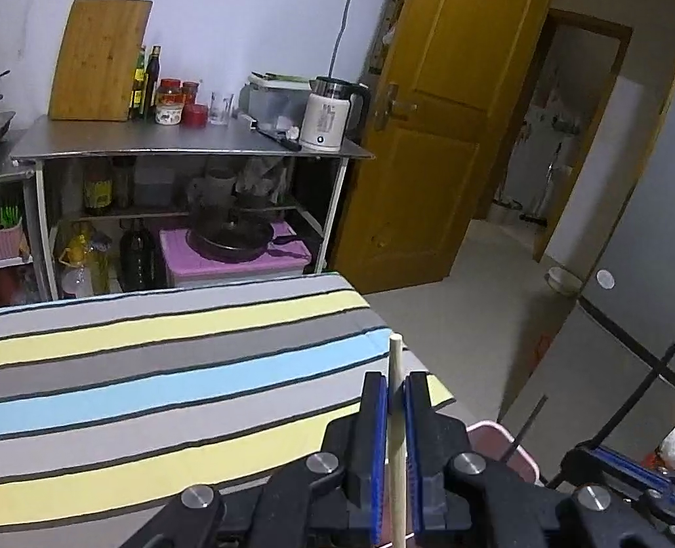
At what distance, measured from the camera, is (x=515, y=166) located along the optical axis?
334.0 centimetres

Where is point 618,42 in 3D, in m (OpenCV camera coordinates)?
(2.111, -1.868, 2.195)

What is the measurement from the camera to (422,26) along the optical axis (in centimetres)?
127.6

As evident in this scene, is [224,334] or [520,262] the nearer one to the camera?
[224,334]

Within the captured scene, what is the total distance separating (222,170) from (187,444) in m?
1.35

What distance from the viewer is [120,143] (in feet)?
3.29

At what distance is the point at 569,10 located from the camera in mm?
2274

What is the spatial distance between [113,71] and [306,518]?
151.6 centimetres

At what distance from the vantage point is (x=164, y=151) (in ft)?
3.39

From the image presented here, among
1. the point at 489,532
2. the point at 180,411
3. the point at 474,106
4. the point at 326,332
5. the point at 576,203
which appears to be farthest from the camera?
the point at 576,203

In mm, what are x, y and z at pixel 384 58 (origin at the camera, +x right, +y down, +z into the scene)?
(163, -879, 1471)

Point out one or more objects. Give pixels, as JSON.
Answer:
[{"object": "pale round wooden chopstick", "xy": [398, 477]}]

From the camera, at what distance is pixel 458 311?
202.9 cm

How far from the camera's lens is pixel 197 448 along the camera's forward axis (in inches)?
14.08

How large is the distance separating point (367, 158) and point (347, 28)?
67.4cm

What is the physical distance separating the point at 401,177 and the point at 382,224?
8.86 inches

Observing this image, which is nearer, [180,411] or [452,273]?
[180,411]

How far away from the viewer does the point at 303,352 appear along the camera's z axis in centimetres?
51.7
